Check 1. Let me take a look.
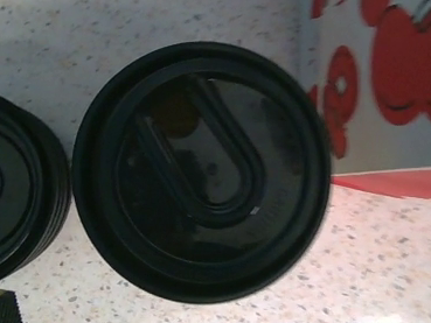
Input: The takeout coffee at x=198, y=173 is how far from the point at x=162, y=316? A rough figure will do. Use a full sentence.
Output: In the real scene, the point at x=162, y=316 and the takeout coffee at x=198, y=173 are separated by 0.14 m, point to point.
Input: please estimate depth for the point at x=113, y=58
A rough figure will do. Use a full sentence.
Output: Measured from the camera, the point at x=113, y=58 is 0.26 m away.
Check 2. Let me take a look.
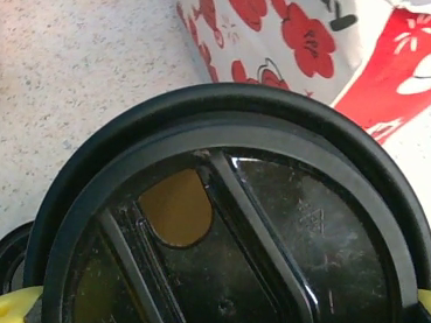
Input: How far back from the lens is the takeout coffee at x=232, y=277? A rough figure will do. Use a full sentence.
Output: The picture puts the takeout coffee at x=232, y=277 at a depth of 0.09 m.
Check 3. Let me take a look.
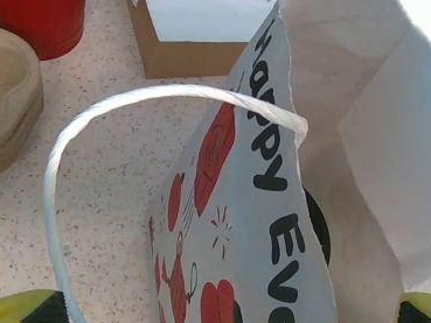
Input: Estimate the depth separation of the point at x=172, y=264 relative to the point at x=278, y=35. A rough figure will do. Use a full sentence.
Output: The front-to-back separation from the point at x=278, y=35 back to the point at x=172, y=264 is 0.10 m.
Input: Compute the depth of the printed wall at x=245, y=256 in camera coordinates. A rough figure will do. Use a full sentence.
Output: In this image, the depth of the printed wall at x=245, y=256 is roughly 0.15 m.
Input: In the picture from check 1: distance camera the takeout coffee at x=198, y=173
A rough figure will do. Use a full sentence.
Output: Measured from the camera, the takeout coffee at x=198, y=173 is 0.14 m away.
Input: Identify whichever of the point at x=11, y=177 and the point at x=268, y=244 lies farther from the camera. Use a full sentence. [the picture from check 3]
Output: Out of the point at x=11, y=177 and the point at x=268, y=244, the one further from the camera is the point at x=11, y=177.
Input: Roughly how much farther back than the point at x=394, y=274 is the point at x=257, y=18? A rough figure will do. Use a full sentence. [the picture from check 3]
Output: The front-to-back separation from the point at x=394, y=274 back to the point at x=257, y=18 is 0.20 m.
